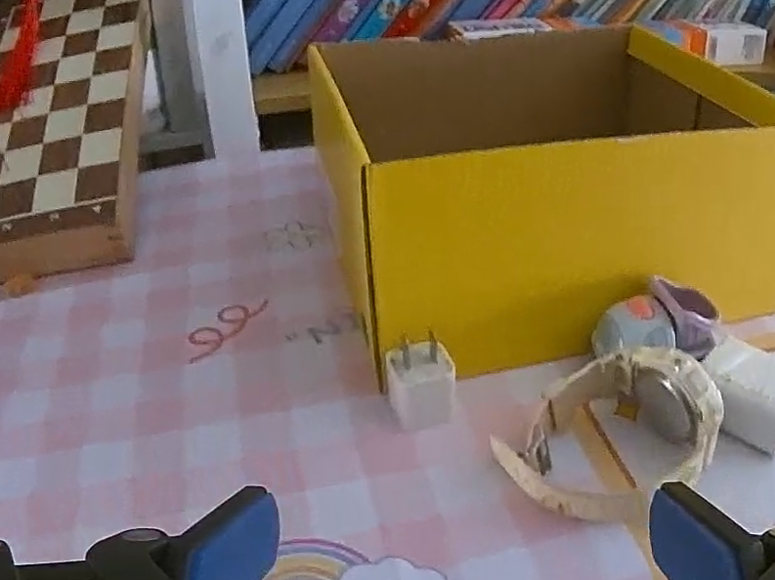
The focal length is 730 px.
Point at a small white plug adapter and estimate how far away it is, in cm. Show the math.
Position in the image: (420, 384)
Endpoints: (413, 341), (430, 427)
Span in pixels = √((430 − 413)² + (427 − 341)²) = 88 px
Real span ≈ 3.9 cm
Depth = focal length × real span ÷ span in pixels = 730 × 3.9 ÷ 88 = 32.4 cm
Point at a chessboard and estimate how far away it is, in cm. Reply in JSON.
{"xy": [49, 125], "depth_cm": 44.7}
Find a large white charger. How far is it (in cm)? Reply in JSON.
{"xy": [762, 398], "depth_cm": 30.7}
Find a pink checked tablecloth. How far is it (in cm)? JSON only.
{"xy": [93, 350], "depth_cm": 37.6}
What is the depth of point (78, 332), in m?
0.389
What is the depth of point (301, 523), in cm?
28.6
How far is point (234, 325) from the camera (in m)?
0.397
